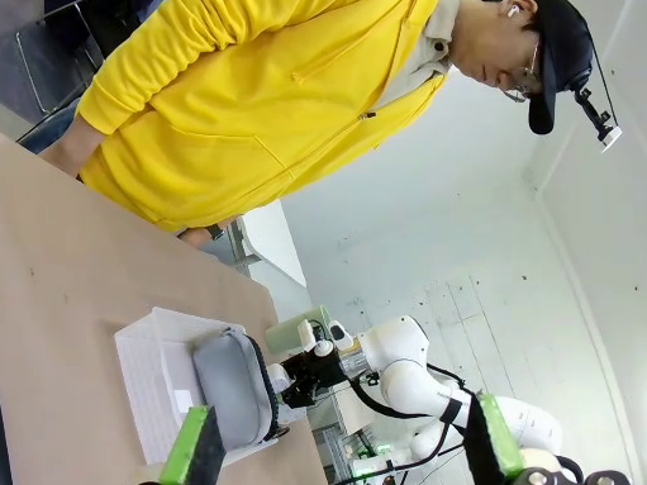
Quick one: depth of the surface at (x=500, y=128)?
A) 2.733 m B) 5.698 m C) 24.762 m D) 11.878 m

A) 2.733 m

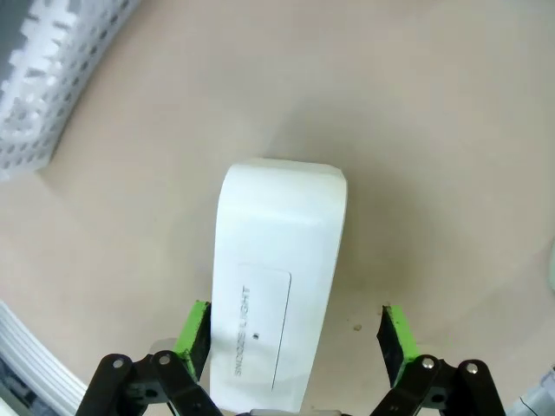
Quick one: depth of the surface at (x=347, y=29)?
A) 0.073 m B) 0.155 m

B) 0.155 m

